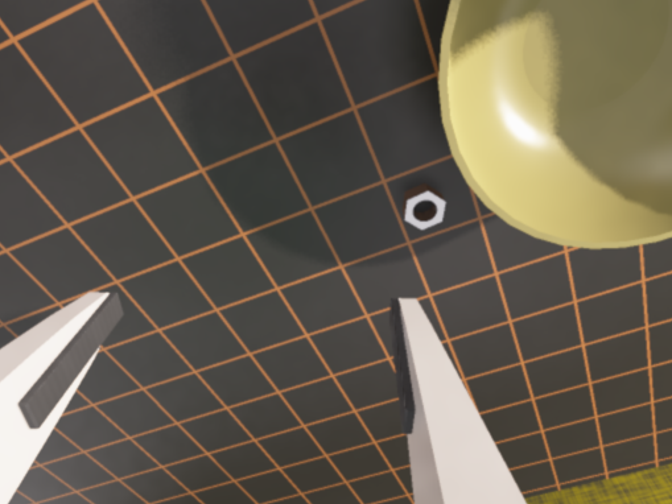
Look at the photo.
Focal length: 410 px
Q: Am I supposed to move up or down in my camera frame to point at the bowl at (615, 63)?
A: Up
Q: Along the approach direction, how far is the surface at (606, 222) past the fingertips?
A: Approx. 0.052m
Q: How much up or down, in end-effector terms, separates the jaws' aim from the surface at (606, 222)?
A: 0.002m up
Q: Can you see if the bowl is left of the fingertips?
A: No
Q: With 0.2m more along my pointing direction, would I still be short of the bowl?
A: No
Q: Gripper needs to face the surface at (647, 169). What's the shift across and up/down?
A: 0.166m right / 0.020m up
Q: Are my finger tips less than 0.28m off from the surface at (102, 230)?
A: Yes
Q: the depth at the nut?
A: Approx. 0.215m
